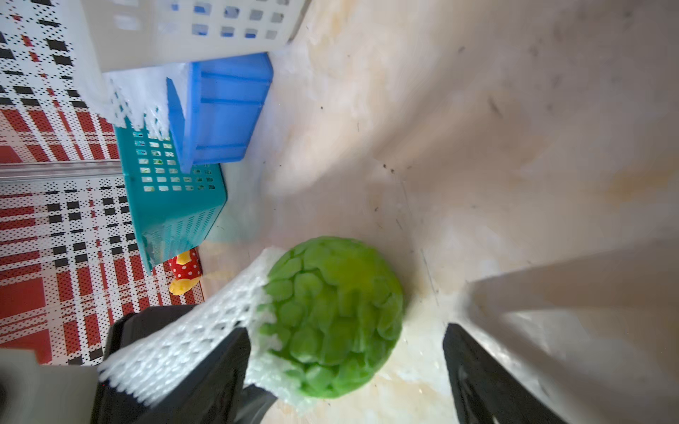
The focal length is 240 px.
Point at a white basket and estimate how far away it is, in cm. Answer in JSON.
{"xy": [133, 33], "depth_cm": 10.6}
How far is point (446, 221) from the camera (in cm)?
10.4
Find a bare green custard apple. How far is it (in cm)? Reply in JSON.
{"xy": [333, 287], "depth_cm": 10.2}
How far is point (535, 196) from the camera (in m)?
0.08
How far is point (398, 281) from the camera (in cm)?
12.4
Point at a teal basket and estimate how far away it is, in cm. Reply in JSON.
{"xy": [178, 202], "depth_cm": 29.2}
